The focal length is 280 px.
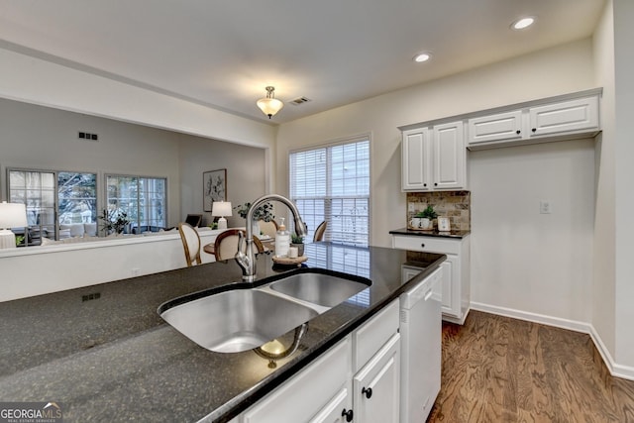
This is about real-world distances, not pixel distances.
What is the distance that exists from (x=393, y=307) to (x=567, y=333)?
2.63 m

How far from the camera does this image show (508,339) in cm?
259

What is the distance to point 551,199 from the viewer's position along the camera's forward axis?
284 cm

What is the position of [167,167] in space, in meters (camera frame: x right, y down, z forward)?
(-3.98, -1.16, 7.54)

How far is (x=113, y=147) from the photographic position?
655cm

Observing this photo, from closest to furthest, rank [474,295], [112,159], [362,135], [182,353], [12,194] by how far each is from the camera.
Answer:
1. [182,353]
2. [474,295]
3. [362,135]
4. [12,194]
5. [112,159]

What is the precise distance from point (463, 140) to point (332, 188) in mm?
2044

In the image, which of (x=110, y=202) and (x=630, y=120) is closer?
(x=630, y=120)

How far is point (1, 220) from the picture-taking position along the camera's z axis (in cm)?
317

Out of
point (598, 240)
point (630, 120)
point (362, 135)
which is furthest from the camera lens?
point (362, 135)

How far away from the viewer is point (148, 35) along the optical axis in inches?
101

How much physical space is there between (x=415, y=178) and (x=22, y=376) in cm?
336

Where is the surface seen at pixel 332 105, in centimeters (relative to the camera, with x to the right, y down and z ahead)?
(24, -163, 434)

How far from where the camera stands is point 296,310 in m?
1.19

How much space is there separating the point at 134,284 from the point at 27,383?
2.28 feet

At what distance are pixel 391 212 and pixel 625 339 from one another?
237 cm

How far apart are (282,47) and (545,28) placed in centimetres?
237

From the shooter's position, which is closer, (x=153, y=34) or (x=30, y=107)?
(x=153, y=34)

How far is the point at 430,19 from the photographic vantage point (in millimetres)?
2381

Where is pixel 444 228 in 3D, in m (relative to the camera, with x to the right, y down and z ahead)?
(1.44, 0.19, 3.19)

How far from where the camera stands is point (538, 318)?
292 centimetres

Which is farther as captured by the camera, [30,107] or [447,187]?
[30,107]

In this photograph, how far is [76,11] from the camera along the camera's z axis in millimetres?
2232
